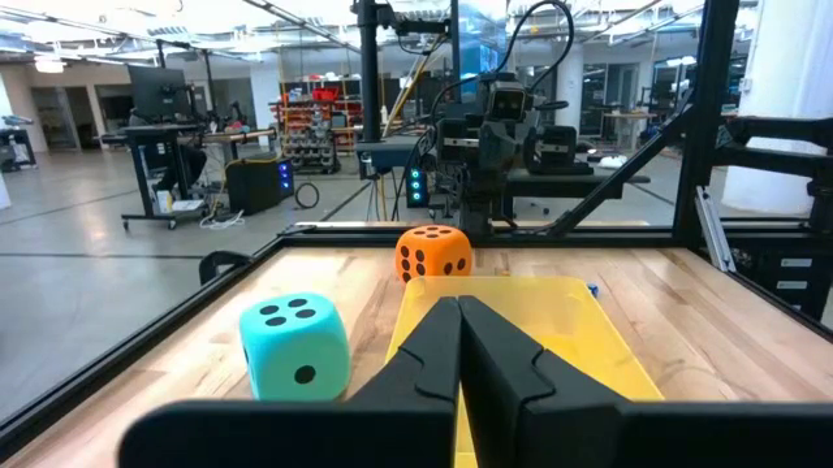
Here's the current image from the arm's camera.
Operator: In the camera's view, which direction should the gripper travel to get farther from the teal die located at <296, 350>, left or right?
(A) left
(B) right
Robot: (B)
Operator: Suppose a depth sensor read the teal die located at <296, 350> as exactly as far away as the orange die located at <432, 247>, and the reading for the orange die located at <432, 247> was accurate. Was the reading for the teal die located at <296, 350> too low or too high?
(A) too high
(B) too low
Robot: (A)
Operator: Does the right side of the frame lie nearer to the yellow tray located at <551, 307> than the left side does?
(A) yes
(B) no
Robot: (A)
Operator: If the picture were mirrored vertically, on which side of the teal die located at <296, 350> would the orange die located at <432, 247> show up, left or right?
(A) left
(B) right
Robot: (B)
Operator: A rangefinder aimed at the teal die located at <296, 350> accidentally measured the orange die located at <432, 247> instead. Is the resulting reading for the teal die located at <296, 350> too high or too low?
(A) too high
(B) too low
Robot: (A)
